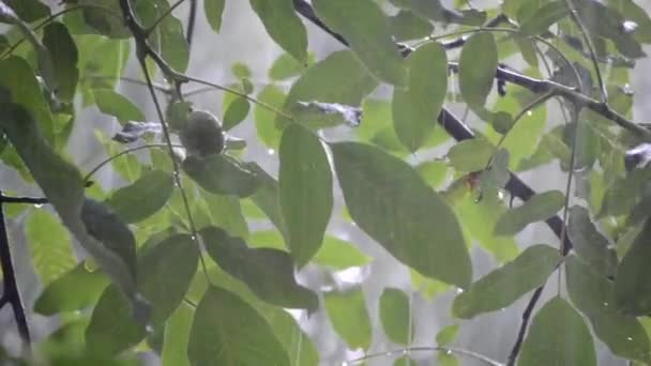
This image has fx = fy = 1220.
Please tell me the depth of the unripe walnut as seen from the camera. Use a full sentence.

From the viewpoint of this photo, the unripe walnut is 107.2 cm away.

Farther one, the green leaf at pixel (402, 212) or point (593, 30)? Use a full sentence.

Between the green leaf at pixel (402, 212) and point (593, 30), the object deeper in the scene is point (593, 30).

How far into the scene is point (301, 250), counting from the camera? Tell me briefly.

The depth of point (301, 250) is 98.9 cm.

Compute the depth of point (361, 154) in camera coordinates. Use a full sentence.

From the viewpoint of this photo, point (361, 154) is 100.9 cm away.

Guess how far point (556, 315) is from the lens. Tell me briefly.

The range from the camera to point (556, 315) is 110.0 cm.

The green leaf at pixel (402, 212) and the unripe walnut at pixel (201, 134): distance? Use a full sentence.

As the crow flies, the green leaf at pixel (402, 212) to the unripe walnut at pixel (201, 134) is 20.2 cm.

